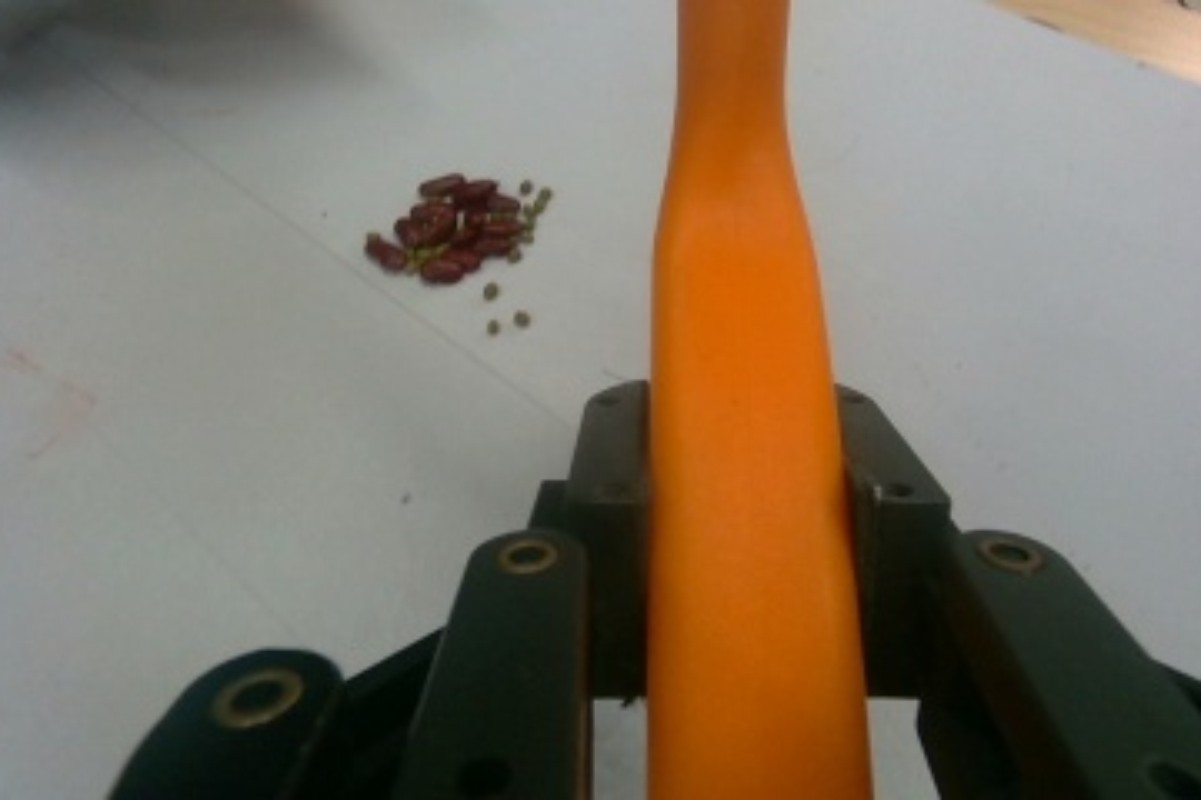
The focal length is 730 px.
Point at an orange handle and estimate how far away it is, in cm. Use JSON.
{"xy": [755, 691], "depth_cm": 7.2}
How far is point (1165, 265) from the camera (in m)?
0.263
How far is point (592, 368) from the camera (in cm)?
23.5
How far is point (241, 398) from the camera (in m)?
0.227
